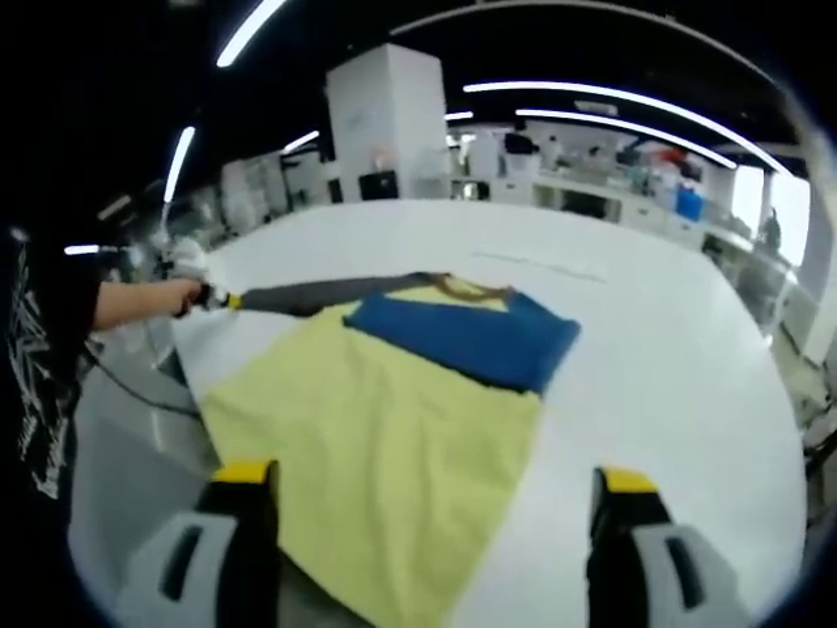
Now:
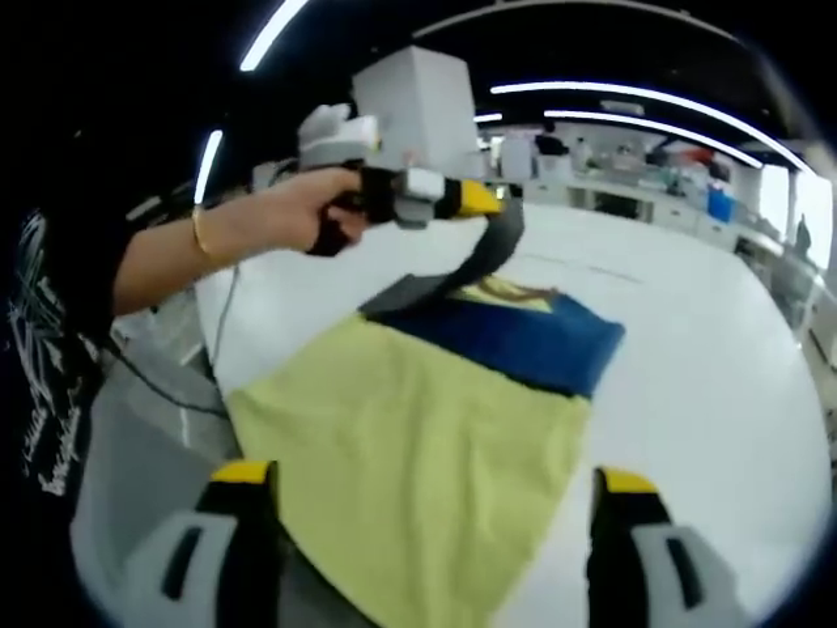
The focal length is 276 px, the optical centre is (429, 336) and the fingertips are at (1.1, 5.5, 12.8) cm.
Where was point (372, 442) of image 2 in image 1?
[335, 440]
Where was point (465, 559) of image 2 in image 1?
[426, 549]
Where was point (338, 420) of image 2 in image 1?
[303, 419]
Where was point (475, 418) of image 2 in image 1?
[433, 415]
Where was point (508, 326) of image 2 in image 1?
[464, 325]
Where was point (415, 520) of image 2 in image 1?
[379, 513]
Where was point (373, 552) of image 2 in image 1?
[342, 545]
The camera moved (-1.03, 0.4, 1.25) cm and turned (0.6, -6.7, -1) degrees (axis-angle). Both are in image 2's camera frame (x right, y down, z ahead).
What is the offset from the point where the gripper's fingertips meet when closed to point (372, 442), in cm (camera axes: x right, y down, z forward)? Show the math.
Same point in image 1: (335, 440)
Lens distortion: small
Without the rotation = (335, 440) rotated by (-0.6, 6.7, 1) degrees = (368, 439)
Parallax in x = 368 - 372 = -4 px, too small to triangulate
Estimated depth ≈ 22.6 cm
Right of the camera ≈ -5.1 cm
Down from the camera ≈ 9.4 cm
Offset = (right, down, depth) - fingertips = (-5.1, 9.4, 22.6) - (1.1, 5.5, 12.8) = (-6.2, 3.9, 9.8) cm
Would closing now pinch that exact spot? no
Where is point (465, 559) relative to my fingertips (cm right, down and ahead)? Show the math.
Same point in image 1: (426, 549)
Lens distortion: too large to triangulate
Estimated depth ≈ 13.5 cm
Right of the camera ≈ 2.3 cm
Down from the camera ≈ 14.6 cm
Offset = (right, down, depth) - fingertips = (2.3, 14.6, 13.5) - (1.1, 5.5, 12.8) = (1.2, 9.1, 0.7) cm
Would closing now pinch that exact spot? no
